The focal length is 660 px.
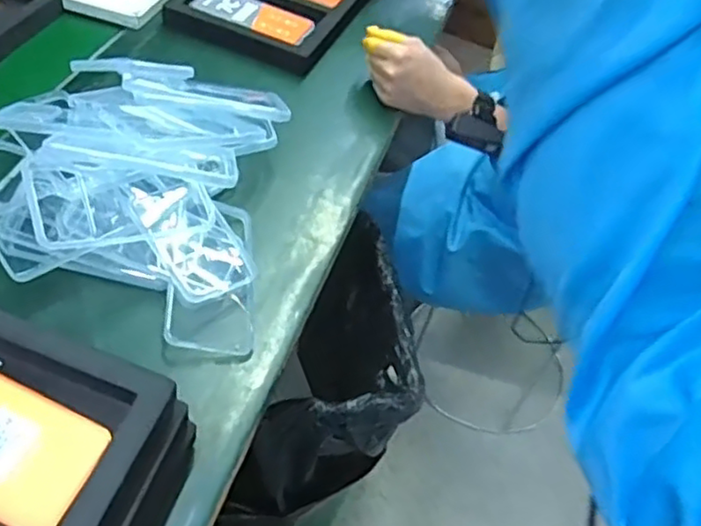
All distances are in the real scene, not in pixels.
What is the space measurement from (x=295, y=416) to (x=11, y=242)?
13.46 inches

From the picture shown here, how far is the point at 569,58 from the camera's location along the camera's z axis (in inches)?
10.99

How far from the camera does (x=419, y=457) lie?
54.05 inches

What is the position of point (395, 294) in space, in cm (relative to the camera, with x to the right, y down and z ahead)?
(5.4, 3.9, 84.8)

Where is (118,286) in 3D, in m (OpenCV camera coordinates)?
(-0.220, 0.022, 0.598)

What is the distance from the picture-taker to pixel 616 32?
10.74 inches

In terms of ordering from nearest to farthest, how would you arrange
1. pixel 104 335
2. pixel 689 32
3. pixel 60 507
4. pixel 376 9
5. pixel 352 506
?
pixel 689 32 → pixel 60 507 → pixel 104 335 → pixel 376 9 → pixel 352 506

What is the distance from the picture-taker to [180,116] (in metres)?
0.67

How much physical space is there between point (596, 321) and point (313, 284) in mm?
368

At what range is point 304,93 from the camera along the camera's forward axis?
33.82 inches

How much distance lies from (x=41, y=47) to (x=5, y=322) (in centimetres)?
54.0

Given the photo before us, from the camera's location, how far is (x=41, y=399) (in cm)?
42.2

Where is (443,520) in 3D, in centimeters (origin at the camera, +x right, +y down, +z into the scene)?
(16.9, 48.5, 130.0)

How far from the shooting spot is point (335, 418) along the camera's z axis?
72.6 centimetres

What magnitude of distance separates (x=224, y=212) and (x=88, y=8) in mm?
447

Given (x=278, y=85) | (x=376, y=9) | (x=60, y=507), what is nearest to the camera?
(x=60, y=507)

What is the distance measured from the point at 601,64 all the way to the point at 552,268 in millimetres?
97

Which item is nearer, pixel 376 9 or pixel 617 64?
pixel 617 64

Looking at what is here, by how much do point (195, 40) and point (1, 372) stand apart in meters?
0.58

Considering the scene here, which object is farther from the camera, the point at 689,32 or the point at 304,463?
the point at 304,463

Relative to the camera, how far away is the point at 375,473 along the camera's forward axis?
4.340 feet

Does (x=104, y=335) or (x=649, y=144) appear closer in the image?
(x=649, y=144)

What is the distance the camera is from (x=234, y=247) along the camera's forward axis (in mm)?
624
